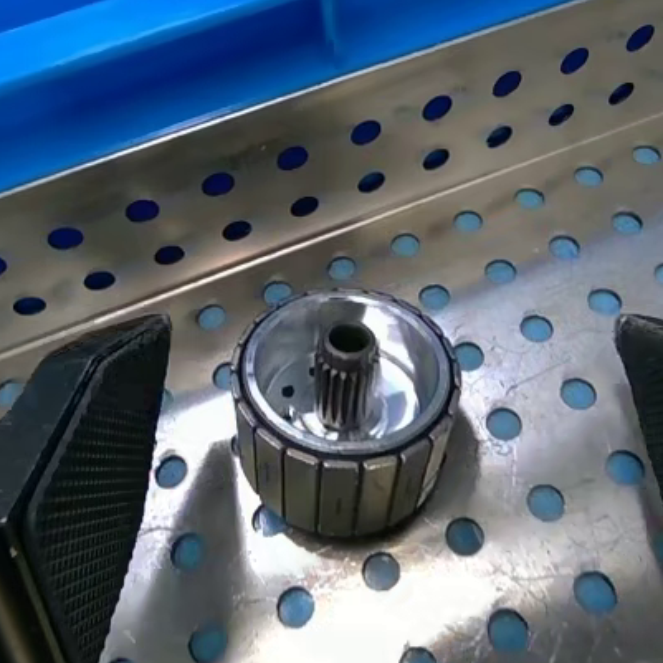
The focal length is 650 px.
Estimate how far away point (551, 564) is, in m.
0.101
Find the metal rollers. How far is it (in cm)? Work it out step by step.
Location: (341, 412)
Edge pixels: (345, 290), (345, 536)
Span in the image = 536 − 290 = 246 px
Actual span ≈ 3.9 cm
Distance = focal length × actual span ÷ span in the image = 650 × 3.9 ÷ 246 = 10.3 cm
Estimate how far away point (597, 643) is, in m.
0.094
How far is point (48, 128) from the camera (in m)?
0.108
